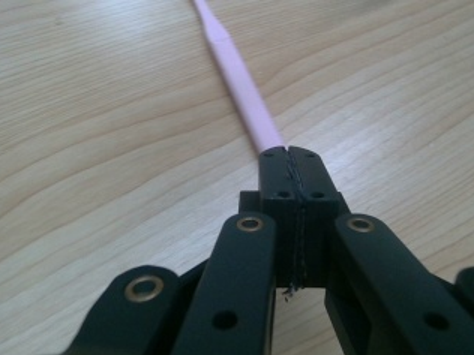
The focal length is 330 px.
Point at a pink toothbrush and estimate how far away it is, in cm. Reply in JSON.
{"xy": [248, 101], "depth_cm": 15.8}
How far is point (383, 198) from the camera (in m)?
0.148
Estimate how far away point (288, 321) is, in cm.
12.2
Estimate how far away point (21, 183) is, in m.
0.134
